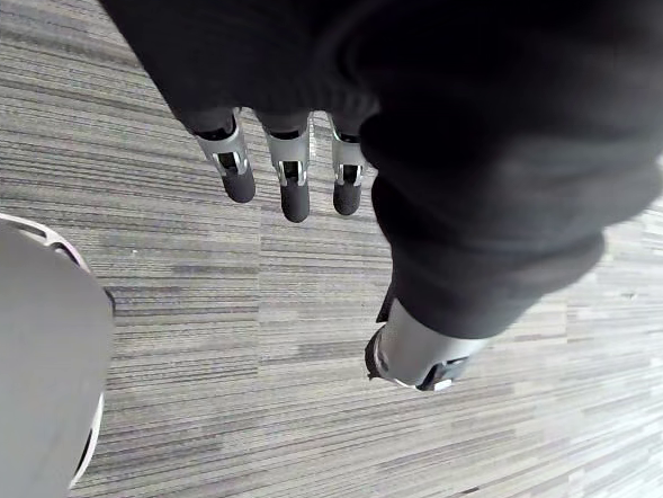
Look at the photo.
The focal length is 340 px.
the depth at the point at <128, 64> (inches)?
about 19.5 inches
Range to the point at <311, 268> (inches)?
about 24.4 inches
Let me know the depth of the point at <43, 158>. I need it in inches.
about 17.7 inches
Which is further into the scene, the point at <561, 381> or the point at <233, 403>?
the point at <561, 381>
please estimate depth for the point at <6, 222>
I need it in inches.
about 16.6 inches
